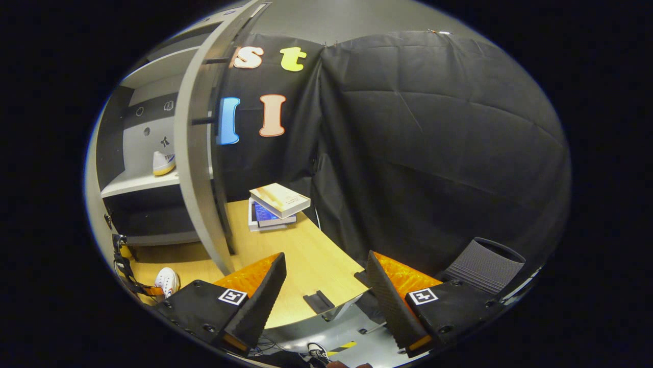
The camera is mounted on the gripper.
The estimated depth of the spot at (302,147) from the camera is 103.4 cm.
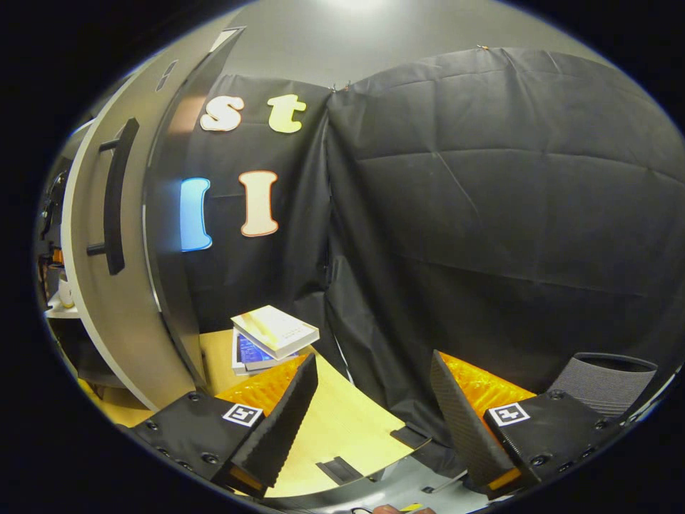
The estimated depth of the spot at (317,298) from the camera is 107.4 cm.
